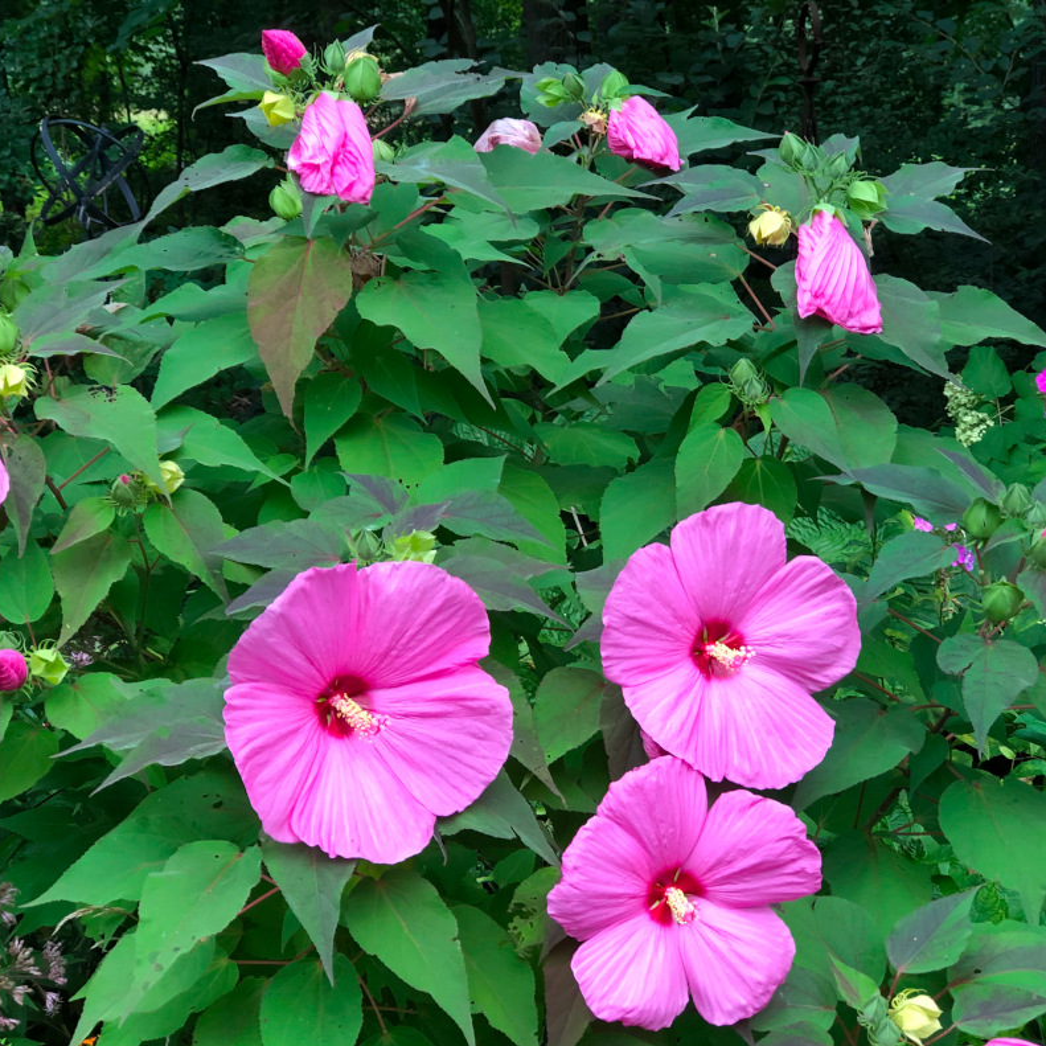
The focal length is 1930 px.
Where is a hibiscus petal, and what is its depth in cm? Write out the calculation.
Position in the image: (444, 735)
Edges: (373, 743), (511, 729)
Apparent size = sqrt((511 - 373)**2 + (743 - 729)**2) = 139 px
Real size ~ 9.1 cm
Distance = focal length * real size / apparent size = 1930 * 9.1 / 139 = 126.4 cm
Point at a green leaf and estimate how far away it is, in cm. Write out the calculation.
Position in the image: (159, 839)
Edges: (33, 902), (241, 790)
Apparent size = sqrt((241 - 33)**2 + (902 - 790)**2) = 236 px
Real size ~ 15.8 cm
Distance = focal length * real size / apparent size = 1930 * 15.8 / 236 = 129.2 cm
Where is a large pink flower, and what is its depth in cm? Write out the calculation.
Position in the image: (366, 708)
Edges: (319, 846), (415, 561)
Apparent size = sqrt((415 - 319)**2 + (846 - 561)**2) = 301 px
Real size ~ 19.5 cm
Distance = focal length * real size / apparent size = 1930 * 19.5 / 301 = 125.0 cm
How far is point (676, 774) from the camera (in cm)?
130.4
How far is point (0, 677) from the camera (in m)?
1.461
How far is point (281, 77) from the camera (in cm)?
152.4
